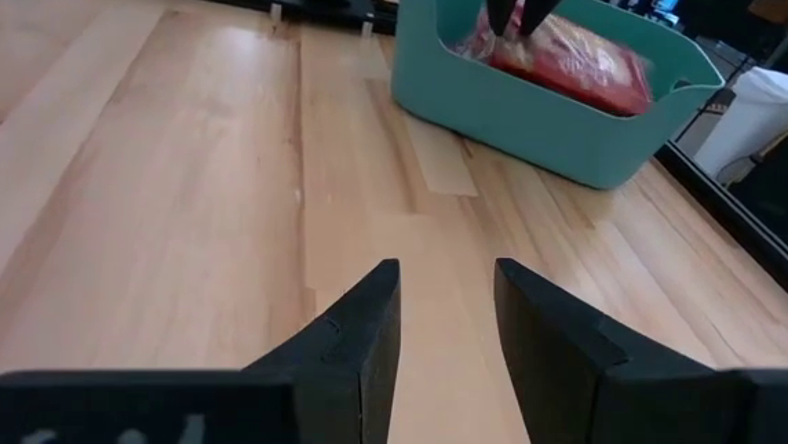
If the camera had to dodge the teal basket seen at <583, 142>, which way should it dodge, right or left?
Left.
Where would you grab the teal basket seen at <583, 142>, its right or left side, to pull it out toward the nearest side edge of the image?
Right.
